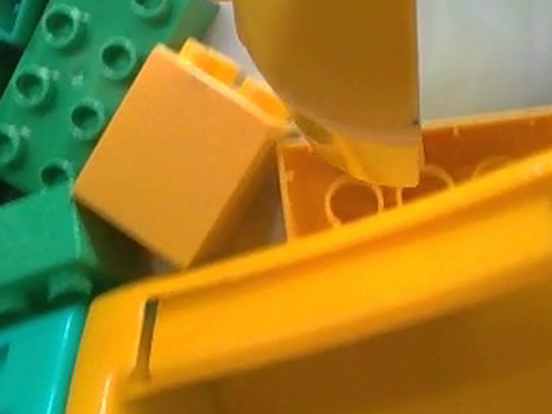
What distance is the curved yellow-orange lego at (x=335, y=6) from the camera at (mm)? I'd estimate 74 mm.
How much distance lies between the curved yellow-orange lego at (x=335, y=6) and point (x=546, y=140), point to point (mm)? Looks like 97 mm.
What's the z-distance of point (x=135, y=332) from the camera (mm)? Estimated at 157 mm.
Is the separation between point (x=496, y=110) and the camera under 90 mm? no
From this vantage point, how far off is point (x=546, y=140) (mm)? About 155 mm from the camera.
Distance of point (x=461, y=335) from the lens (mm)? The depth is 181 mm.
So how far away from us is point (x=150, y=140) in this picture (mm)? 164 mm from the camera.
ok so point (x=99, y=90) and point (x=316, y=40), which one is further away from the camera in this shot Point (x=99, y=90).
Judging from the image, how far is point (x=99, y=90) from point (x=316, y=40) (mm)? Best guess: 113 mm.
